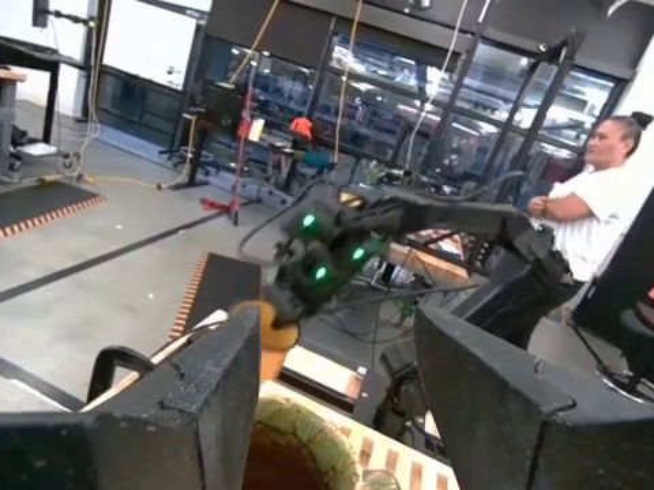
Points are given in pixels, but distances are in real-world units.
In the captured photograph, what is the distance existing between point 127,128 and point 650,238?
230.92 inches

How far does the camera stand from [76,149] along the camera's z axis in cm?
476.2

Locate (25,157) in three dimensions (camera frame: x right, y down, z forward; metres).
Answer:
(-2.900, -0.845, 4.027)

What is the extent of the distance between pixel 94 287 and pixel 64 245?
1.952ft

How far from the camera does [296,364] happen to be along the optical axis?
0.88 m

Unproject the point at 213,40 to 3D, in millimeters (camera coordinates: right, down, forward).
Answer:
(-1343, -2412, 5106)

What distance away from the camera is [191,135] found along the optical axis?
16.732 ft

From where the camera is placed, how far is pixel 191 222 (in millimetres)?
4223

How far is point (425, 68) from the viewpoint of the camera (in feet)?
16.09

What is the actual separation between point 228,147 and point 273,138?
0.67 m

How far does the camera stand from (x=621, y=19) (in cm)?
465.2

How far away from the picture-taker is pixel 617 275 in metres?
4.21

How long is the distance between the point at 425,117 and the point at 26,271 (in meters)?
4.03

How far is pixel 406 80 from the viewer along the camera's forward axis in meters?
4.94

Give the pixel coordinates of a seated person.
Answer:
(594, 192)

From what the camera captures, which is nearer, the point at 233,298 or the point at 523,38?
the point at 233,298

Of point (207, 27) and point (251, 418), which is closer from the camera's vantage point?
point (251, 418)

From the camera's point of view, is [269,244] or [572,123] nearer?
[269,244]
